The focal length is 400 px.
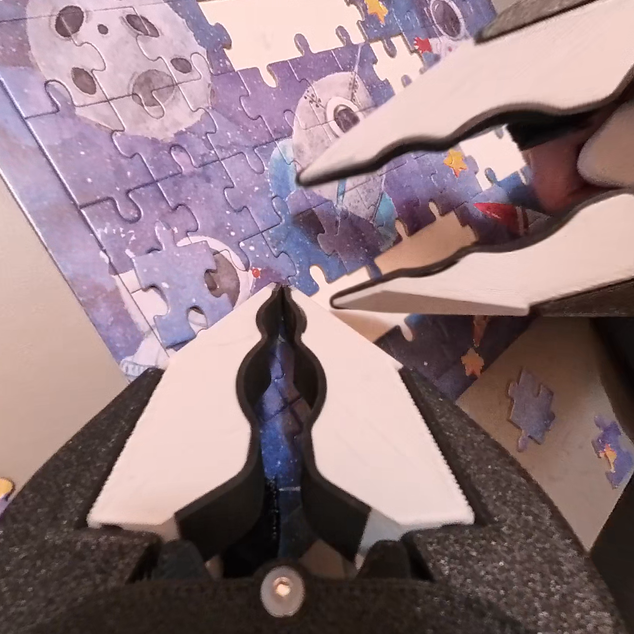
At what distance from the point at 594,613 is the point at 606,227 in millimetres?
103

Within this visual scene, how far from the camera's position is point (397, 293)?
0.455ft

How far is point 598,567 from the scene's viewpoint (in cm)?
21.4

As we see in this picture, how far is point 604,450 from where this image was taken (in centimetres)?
24.6

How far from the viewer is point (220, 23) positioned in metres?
0.167

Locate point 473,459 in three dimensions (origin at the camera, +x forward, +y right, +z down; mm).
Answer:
(75, 28, 26)

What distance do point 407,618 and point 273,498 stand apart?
9.9 cm

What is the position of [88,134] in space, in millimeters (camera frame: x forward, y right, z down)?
(132, -77, -60)

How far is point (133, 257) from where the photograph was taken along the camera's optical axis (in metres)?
0.130

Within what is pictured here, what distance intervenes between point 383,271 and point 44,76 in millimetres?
144

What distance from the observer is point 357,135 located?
13.3cm

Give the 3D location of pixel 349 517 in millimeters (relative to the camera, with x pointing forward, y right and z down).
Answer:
(69, 5, 35)

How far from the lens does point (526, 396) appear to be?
220 millimetres

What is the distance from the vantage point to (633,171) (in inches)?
5.58

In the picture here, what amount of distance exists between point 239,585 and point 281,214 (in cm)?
13.7

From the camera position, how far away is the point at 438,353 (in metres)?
0.194
